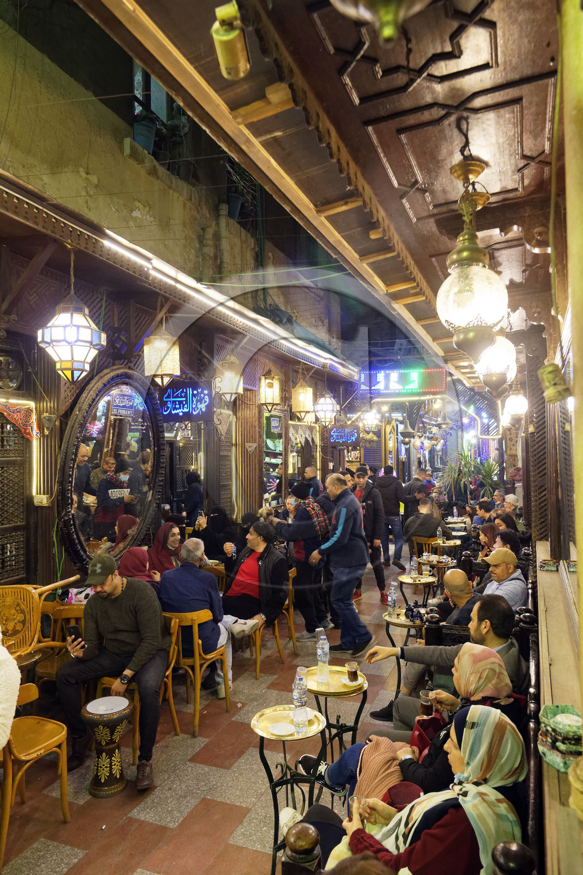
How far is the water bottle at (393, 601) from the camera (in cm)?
436.8
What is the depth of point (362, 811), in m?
2.045
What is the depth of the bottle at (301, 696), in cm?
252.7
